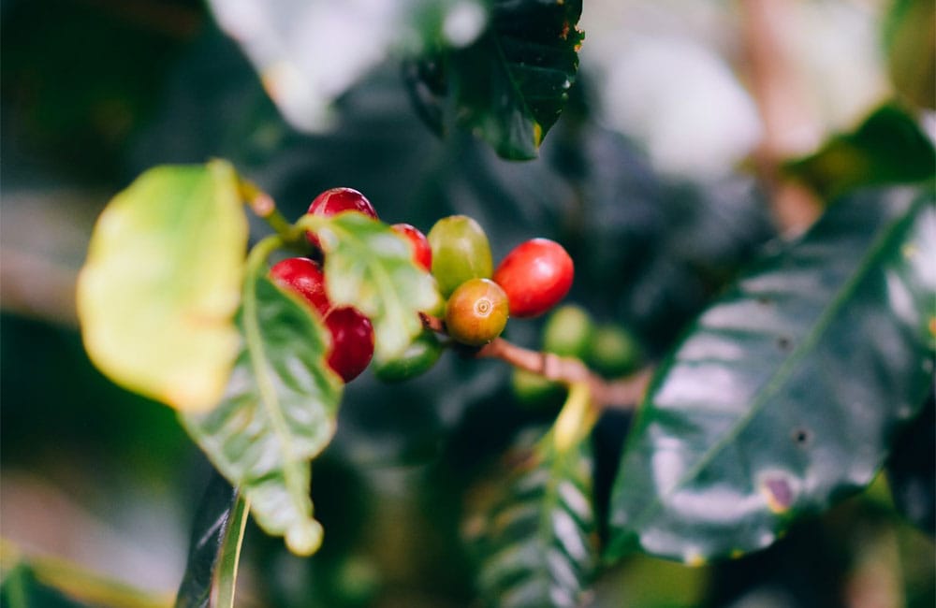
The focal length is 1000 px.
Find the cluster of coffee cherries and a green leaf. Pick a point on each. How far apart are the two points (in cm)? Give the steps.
Cluster of coffee cherries: pixel (455, 283), depth ~ 19.1 cm
Green leaf: pixel (274, 412), depth ~ 15.6 cm
Offset in the image plane ~ 3.5 cm
Depth offset = 19.1 - 15.6 = 3.5 cm
Distance = sqrt(offset in the image plane**2 + depth offset**2) = sqrt(3.5**2 + 3.5**2) = 4.9 cm
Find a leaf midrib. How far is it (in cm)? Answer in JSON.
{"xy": [787, 363], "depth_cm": 23.7}
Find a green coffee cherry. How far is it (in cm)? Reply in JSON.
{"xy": [459, 253], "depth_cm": 19.0}
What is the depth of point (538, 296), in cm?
19.5
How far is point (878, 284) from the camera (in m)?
0.247
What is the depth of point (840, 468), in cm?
22.4
